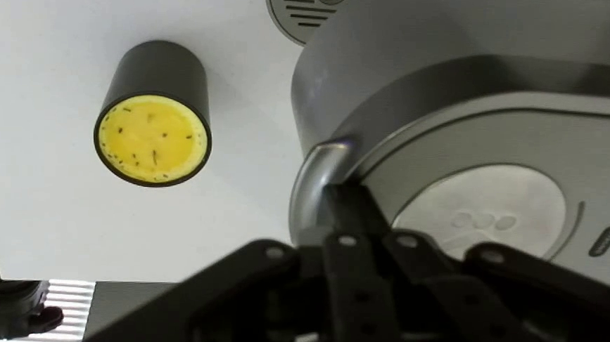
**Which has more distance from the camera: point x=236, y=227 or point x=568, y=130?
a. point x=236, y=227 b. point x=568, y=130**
a

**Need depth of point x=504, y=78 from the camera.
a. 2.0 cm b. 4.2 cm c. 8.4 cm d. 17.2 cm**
d

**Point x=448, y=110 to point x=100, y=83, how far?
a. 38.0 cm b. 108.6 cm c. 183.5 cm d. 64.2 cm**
a

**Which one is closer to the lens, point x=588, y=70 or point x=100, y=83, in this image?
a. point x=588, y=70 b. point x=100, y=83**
a

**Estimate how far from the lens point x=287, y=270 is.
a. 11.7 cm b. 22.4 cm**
a

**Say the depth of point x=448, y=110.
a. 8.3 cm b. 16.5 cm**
b

